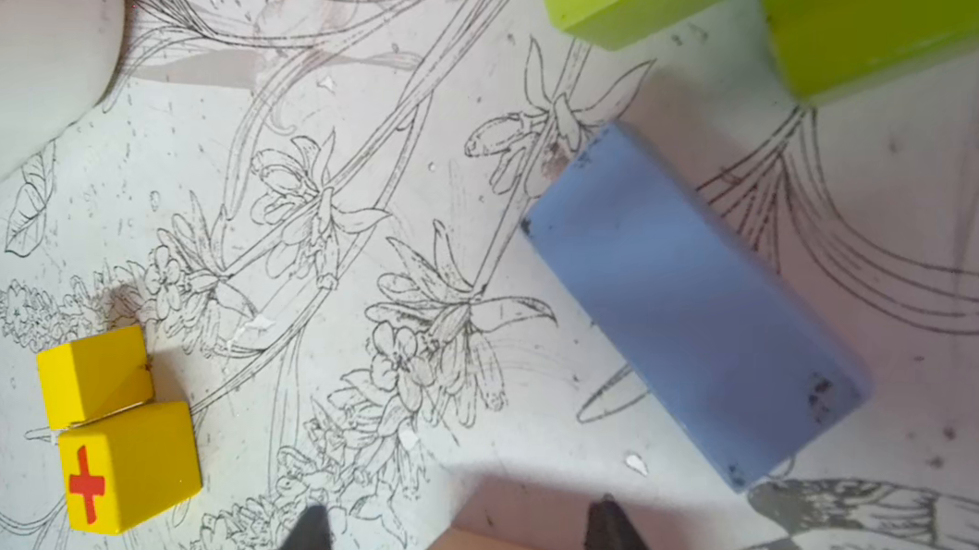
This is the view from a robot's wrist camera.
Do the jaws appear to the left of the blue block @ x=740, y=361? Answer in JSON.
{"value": true}
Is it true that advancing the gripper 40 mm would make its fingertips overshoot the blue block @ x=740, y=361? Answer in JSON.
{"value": true}
